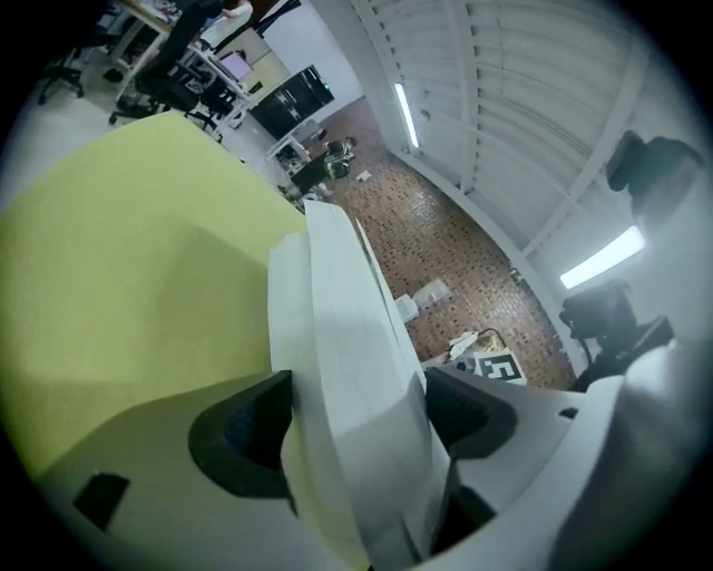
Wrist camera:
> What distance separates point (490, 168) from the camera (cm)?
179.9 cm.
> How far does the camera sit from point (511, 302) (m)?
1.935 m.
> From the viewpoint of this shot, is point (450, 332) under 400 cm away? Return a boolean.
True
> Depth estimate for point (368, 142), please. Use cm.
392.1 cm.
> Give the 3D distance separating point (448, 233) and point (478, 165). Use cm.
123.2 cm.
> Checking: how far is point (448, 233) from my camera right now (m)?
2.533 m.
